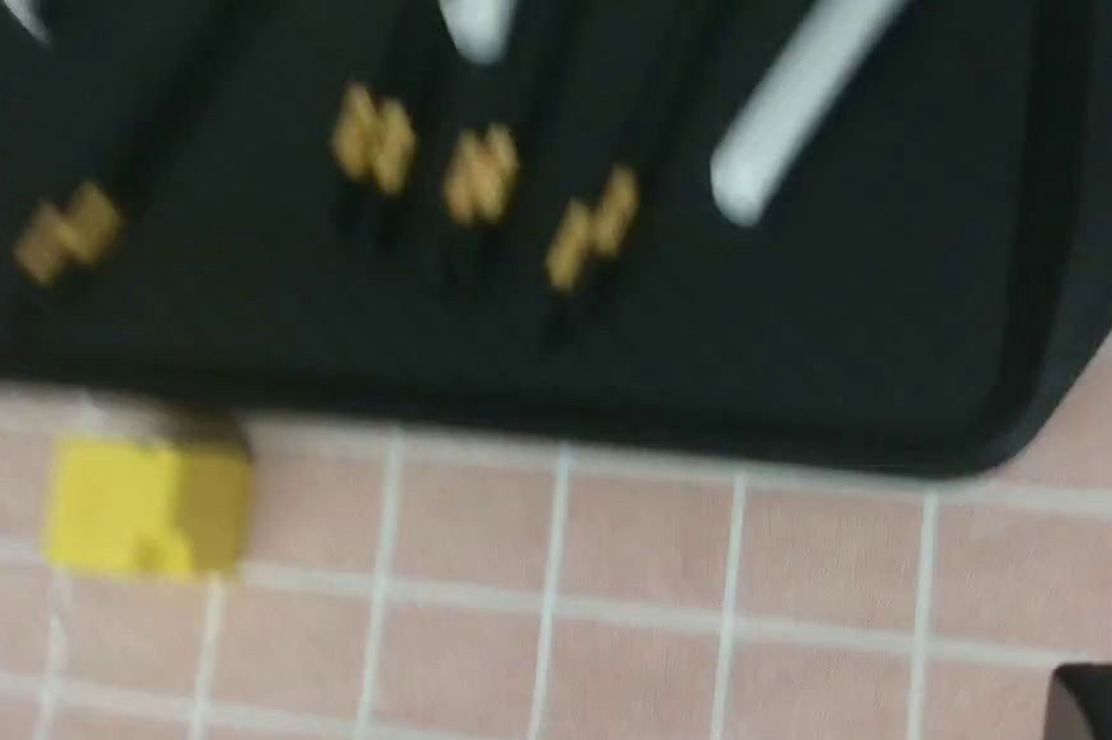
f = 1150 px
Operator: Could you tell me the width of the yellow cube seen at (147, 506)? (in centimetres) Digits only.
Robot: 3.5
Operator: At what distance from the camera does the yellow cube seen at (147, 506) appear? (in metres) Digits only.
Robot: 0.300
